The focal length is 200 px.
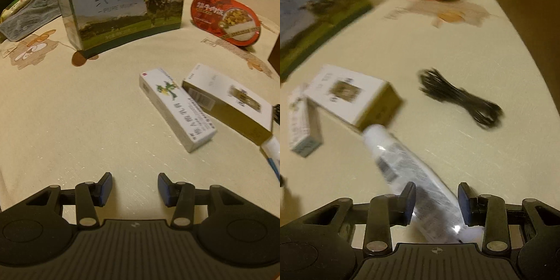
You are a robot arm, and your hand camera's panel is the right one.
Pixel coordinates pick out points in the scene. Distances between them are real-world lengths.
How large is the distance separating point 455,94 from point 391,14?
0.279m

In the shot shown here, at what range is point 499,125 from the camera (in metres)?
0.190

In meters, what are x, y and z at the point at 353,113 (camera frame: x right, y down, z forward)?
(-0.069, -0.027, 0.204)

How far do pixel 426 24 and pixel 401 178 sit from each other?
27.1 cm

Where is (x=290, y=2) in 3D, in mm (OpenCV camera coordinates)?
(-267, -270, 280)

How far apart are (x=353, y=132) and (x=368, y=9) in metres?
0.331

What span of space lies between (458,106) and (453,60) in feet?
0.243

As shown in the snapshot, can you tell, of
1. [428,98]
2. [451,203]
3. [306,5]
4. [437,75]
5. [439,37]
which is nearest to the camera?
[451,203]

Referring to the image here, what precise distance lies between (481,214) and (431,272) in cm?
5.3

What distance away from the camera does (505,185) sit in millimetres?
164

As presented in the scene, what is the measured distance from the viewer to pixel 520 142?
17.6 centimetres

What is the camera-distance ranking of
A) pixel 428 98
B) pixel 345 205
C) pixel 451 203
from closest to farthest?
pixel 345 205 < pixel 451 203 < pixel 428 98

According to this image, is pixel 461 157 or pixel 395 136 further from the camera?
pixel 395 136

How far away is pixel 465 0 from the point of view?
31.0cm

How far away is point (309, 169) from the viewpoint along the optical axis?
24.2 cm

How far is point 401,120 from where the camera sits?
0.747ft

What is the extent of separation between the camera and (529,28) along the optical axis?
0.188 metres

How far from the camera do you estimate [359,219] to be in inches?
3.44

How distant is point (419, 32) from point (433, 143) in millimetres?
200

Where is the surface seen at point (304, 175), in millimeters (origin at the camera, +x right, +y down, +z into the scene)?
(-155, 48, 241)

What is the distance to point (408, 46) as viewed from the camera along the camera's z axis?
286 mm

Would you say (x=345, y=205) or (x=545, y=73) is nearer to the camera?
(x=345, y=205)

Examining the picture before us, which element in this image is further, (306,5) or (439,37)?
(306,5)
